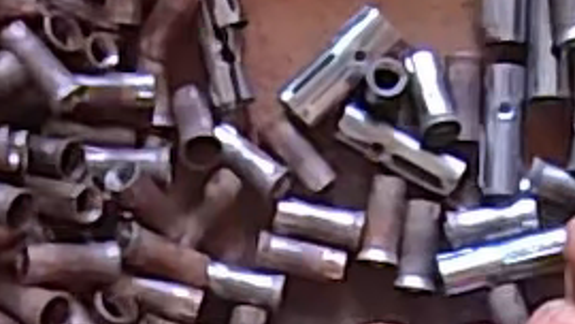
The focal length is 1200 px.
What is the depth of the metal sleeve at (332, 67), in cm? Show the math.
Endpoints: (387, 20), (291, 119)
True size ≈ 3.8 cm
Size in pixels = √((387 − 291)² + (119 − 20)²) = 138 px
Distance from the camera = focal length × true size / size in pixels = 1200 × 3.8 / 138 = 33.0 cm
